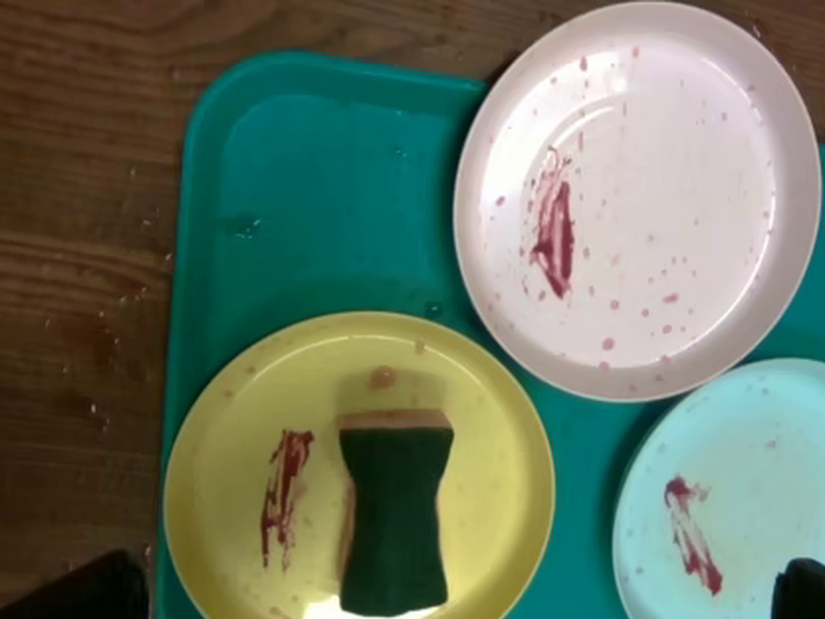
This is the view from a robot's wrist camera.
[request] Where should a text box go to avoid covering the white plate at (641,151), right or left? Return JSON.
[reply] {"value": "left"}
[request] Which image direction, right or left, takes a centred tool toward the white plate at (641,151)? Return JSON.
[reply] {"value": "right"}
